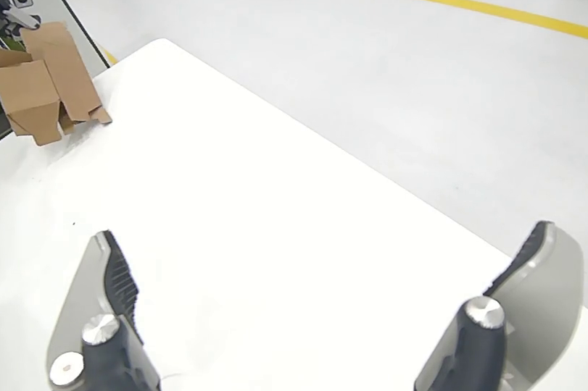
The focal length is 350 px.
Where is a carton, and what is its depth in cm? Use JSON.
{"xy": [39, 83], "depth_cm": 52.9}
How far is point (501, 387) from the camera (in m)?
0.075
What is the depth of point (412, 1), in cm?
185.9
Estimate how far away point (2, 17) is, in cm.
55.9
